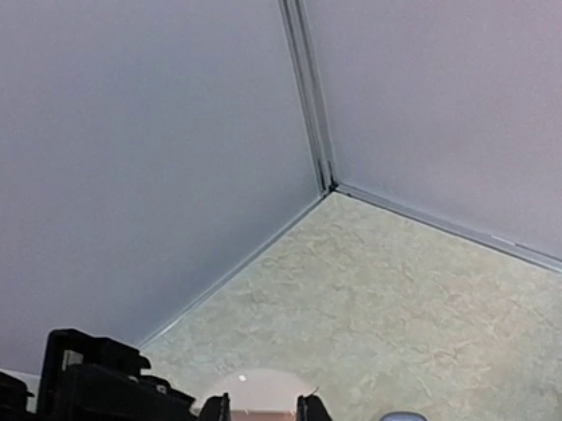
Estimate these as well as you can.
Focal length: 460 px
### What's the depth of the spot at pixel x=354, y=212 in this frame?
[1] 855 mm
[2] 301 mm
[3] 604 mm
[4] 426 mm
[1] 855 mm

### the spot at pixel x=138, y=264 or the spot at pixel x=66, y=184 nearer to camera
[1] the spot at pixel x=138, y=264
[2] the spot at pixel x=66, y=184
[2] the spot at pixel x=66, y=184

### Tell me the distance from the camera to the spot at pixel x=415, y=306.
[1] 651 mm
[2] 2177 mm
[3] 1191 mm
[1] 651 mm

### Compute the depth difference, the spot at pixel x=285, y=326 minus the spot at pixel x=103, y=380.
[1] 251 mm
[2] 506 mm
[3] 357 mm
[2] 506 mm

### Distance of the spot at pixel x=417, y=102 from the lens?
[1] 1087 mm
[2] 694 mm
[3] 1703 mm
[2] 694 mm

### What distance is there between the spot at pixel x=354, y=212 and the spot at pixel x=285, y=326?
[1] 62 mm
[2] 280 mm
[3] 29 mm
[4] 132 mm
[2] 280 mm

